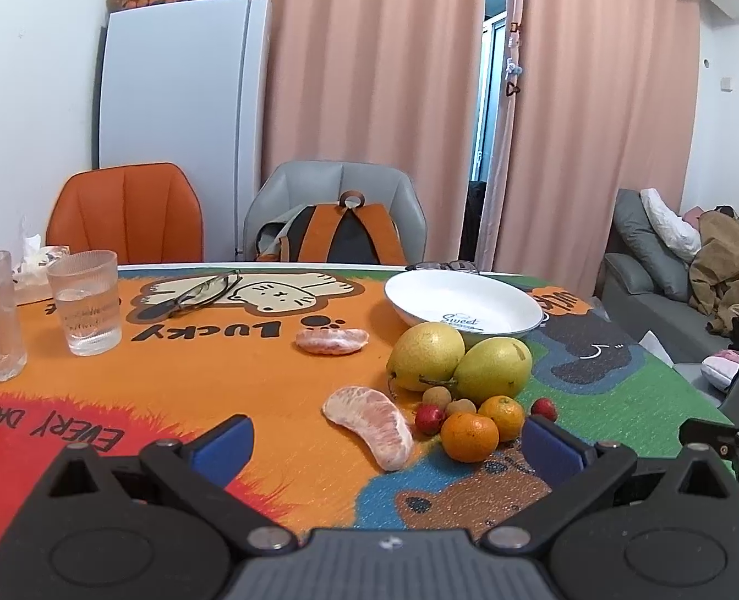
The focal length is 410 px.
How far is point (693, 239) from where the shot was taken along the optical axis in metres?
1.659

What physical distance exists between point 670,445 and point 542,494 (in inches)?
6.70

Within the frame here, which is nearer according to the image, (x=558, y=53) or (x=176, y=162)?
(x=176, y=162)

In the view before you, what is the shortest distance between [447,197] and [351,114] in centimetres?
55.3

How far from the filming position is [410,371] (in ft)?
1.133

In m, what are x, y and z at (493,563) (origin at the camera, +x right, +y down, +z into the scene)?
(0.018, 0.040, 0.050)

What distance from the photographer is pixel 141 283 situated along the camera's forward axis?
0.567 meters

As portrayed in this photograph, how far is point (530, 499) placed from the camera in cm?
24.9

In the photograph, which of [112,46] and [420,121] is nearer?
[112,46]

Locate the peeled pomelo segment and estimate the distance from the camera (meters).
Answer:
(370,434), 0.295 meters

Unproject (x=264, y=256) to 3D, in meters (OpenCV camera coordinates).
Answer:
(-0.245, -0.103, 0.930)

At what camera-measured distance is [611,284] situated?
197.5cm

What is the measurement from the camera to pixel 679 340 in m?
1.427

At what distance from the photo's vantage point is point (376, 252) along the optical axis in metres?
0.937

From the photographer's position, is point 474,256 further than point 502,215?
Yes

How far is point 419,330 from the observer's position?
362 millimetres

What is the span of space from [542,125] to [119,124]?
1.715 m

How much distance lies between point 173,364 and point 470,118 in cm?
161.2
